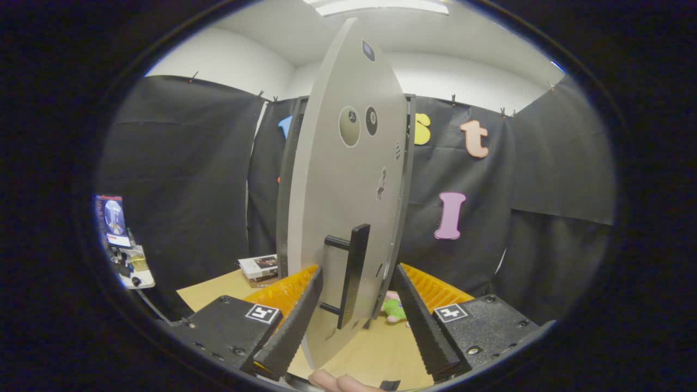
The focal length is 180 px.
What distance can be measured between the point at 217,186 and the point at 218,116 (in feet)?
1.753

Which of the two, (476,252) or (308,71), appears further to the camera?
(308,71)

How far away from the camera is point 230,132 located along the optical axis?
86.7 cm

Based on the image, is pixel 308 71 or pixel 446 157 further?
pixel 308 71

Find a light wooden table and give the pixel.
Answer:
(375, 348)

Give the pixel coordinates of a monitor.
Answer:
(114, 223)

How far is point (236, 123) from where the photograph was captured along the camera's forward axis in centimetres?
88.0

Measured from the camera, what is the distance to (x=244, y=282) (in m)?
0.697

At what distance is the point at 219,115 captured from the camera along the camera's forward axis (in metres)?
0.746

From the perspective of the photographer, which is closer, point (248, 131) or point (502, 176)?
point (502, 176)

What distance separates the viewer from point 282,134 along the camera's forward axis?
41.72 inches

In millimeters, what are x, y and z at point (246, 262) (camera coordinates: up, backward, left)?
(-405, -758, 579)

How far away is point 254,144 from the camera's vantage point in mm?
1082

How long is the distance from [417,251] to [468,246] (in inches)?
12.02

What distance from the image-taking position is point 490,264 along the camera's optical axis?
0.718 m

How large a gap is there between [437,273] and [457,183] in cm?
60.4

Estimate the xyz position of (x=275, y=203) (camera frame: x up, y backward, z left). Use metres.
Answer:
(-0.043, -1.073, 0.510)

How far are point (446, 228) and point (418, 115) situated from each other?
0.762 metres

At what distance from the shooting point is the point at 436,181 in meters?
0.856
